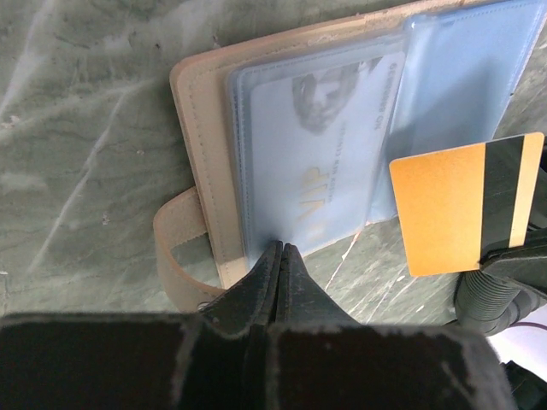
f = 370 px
**Question:** If I'm looking through this camera, how far away is the point at (344, 210)? In cm, please.
**Answer:** Around 15.6 centimetres.

**Question:** If I'm looking through this camera, how far away is the point at (179, 194)? In cm, please.
**Answer:** Around 11.9 centimetres.

**Question:** If I'm looking through this camera, how far away is the point at (219, 224)? In cm, please.
**Answer:** Around 12.7 centimetres.

**Question:** If I'm looking through this camera, how far away is the point at (291, 57)? In cm, please.
**Answer:** Around 10.0 centimetres.

**Question:** If I'm looking through this camera, how far away is the point at (306, 177)? In cm, please.
**Answer:** Around 13.2 centimetres.

